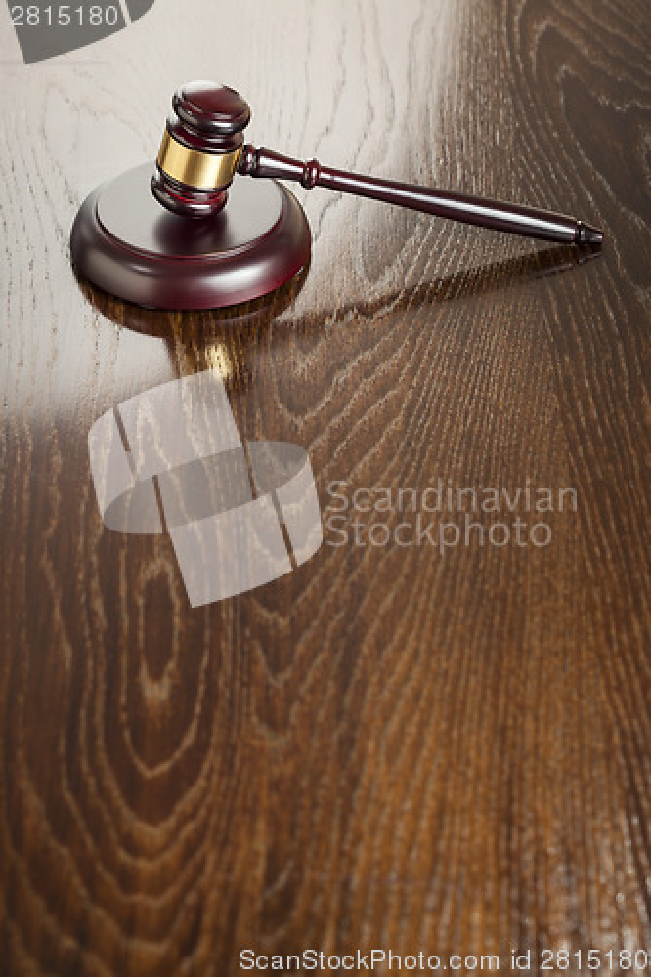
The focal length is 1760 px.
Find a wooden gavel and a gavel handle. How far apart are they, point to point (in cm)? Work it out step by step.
Wooden gavel: at (225, 157), depth ≈ 76.6 cm
Gavel handle: at (419, 198), depth ≈ 81.8 cm
Gap across the image ≈ 8.8 cm
Depth gap = 81.8 - 76.6 = 5.2 cm
Straight-line distance = √(gap across the image² + depth gap²) = √(8.8² + 5.2²) = 10.2 cm
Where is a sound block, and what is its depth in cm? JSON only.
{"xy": [188, 245], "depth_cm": 77.5}
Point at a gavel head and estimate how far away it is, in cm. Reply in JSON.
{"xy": [200, 149], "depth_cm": 75.9}
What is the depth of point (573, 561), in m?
0.692
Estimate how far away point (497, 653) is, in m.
0.661
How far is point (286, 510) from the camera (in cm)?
70.1
